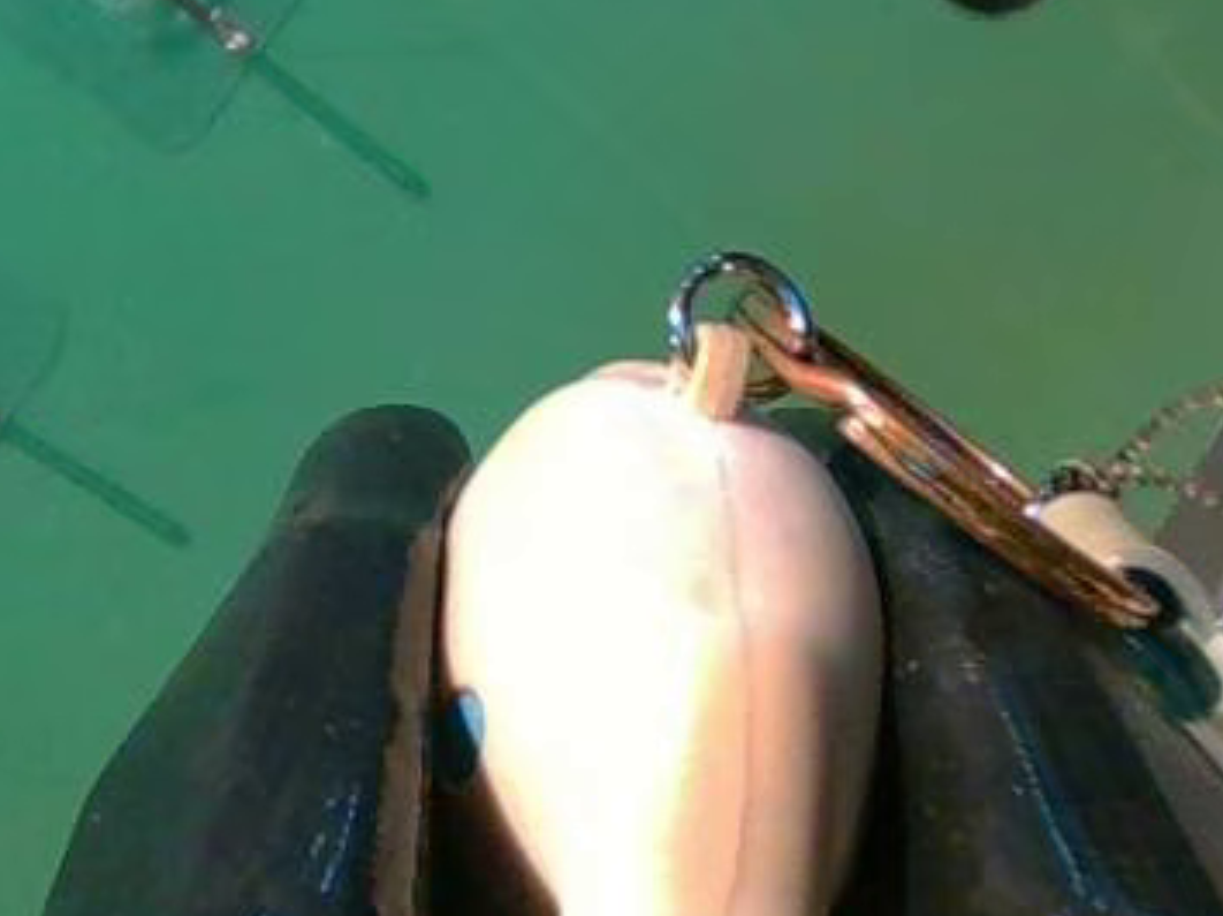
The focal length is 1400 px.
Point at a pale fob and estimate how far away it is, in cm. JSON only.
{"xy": [661, 613], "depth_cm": 6.5}
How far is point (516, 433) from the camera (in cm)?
7.9
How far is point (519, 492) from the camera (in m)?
0.074
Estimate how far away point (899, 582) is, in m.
0.073
